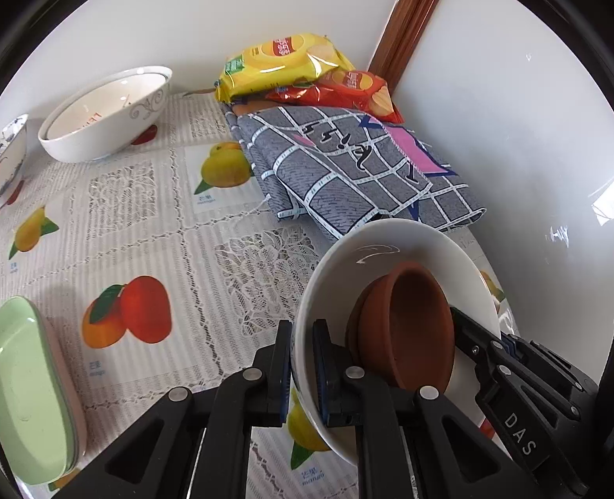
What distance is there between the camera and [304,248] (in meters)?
0.202

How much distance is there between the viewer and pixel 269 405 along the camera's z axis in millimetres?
64

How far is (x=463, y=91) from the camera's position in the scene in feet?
1.028

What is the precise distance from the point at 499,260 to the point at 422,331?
1.273 feet

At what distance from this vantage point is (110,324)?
128mm

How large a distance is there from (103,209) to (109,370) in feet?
0.493

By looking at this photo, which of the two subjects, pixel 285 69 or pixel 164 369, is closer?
pixel 164 369

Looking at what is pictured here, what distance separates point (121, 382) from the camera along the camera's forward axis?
11.1cm

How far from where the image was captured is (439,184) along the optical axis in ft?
0.863

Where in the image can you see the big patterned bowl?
(105,114)

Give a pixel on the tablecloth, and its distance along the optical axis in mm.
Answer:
(148, 212), 182 mm

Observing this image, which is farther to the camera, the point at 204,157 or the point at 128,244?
the point at 204,157

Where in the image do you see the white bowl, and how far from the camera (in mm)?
(384,247), 126 mm

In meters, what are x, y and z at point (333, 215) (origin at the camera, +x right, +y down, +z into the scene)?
(0.019, -0.023, 0.165)

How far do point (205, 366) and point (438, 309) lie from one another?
5.96 inches

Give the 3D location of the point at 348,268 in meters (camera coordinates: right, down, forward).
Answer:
(0.020, 0.009, 0.117)

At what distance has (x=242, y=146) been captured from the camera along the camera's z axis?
0.238 m

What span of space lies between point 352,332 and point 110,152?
30.2 cm

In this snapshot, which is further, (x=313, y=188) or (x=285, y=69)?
(x=285, y=69)

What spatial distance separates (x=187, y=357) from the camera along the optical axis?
137mm
